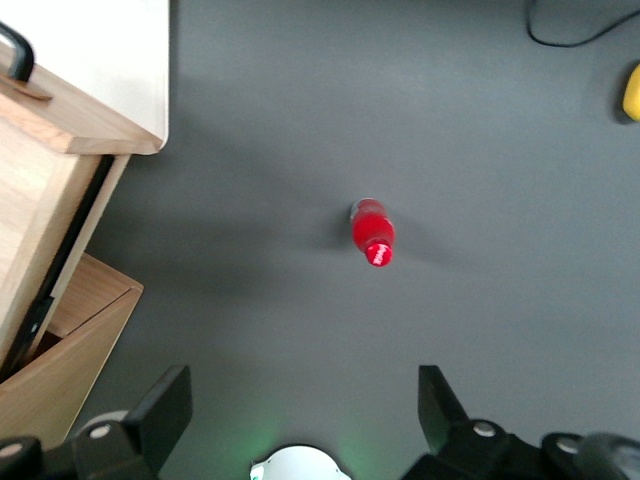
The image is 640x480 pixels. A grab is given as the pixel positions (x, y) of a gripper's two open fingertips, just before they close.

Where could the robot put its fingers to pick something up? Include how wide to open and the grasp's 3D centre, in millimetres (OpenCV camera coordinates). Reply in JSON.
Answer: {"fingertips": [[352, 255], [403, 249]], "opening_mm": 57, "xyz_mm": [59, 13, 433]}

